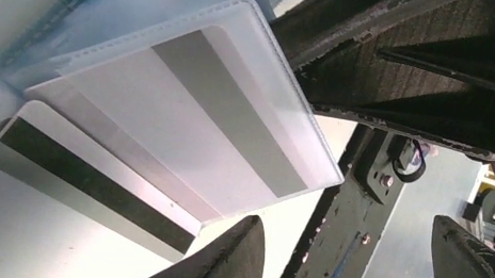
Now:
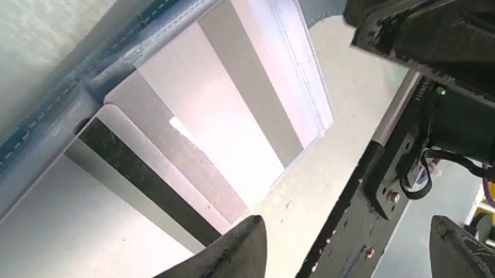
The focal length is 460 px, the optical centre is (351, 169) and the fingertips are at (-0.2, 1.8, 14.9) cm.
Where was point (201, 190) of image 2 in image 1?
[161, 189]
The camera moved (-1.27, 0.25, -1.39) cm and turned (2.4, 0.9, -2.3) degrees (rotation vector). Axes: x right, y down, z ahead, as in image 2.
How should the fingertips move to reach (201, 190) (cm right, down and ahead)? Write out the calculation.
Match in image 1: (161, 189)
Lens distortion: small
Corrected for the turn = (161, 189) rotated by (-2.4, -0.9, 2.3) degrees = (151, 201)
Parallax in x = 151 - 201 = -50 px
Pixels from centre = 151 - 351 = -200 px
Depth = (focal length * move right - pixels from centre * move ahead) / parallax = (460 * (-1.27) - (-200) * (-1.39)) / (-50) = (-584.2 - 278) / (-50) = -862.2 / (-50) = 17.2 cm
Right of the camera = (x - centre x) * depth / focal length = (201 - 351) * 17.2 / 460 = -5.6 cm
Down from the camera = (y - centre y) * depth / focal length = (190 - 169) * 17.2 / 460 = 0.8 cm
Offset = (right, down, depth) - fingertips = (-5.6, 0.8, 17.2) - (-0.2, 1.8, 14.9) = (-5.4, -1.0, 2.3) cm
Between the fingers? no
